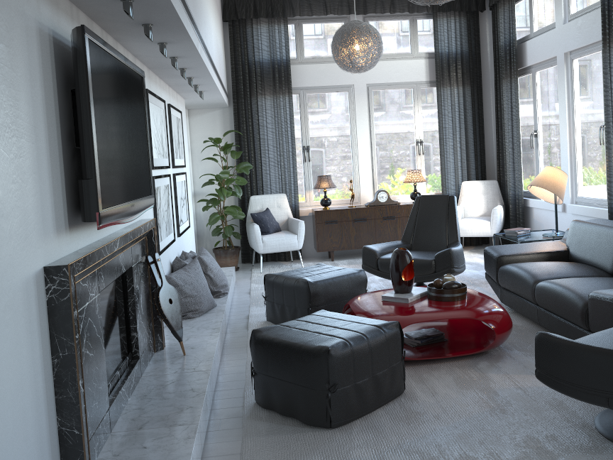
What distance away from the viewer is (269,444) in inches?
108

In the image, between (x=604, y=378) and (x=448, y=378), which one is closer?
(x=604, y=378)

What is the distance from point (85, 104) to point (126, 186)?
1.95 ft

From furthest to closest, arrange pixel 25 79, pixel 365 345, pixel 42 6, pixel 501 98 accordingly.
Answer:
pixel 501 98, pixel 365 345, pixel 42 6, pixel 25 79

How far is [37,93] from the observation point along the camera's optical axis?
2061 mm

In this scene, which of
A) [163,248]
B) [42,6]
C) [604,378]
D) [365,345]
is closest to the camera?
[42,6]

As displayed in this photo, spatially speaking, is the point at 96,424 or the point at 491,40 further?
the point at 491,40

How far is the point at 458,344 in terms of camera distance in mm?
3878

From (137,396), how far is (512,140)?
5.45 meters

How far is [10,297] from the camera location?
1763 mm

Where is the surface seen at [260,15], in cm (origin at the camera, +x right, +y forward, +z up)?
(-54, 724, 251)

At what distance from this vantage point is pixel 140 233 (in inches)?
128

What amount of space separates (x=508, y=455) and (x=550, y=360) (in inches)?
15.8

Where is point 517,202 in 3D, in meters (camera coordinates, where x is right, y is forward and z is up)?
(2.42, 7.12, 0.31)

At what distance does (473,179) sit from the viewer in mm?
7699

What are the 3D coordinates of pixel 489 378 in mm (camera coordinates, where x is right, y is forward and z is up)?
(953, 3281, -770)

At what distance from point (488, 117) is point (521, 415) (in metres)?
5.60

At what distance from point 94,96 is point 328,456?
167 centimetres

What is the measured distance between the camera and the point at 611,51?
4981mm

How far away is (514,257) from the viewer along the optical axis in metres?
4.68

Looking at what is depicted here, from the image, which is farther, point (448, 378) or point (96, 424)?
point (448, 378)

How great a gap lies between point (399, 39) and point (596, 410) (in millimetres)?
5752

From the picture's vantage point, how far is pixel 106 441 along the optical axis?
8.33 ft
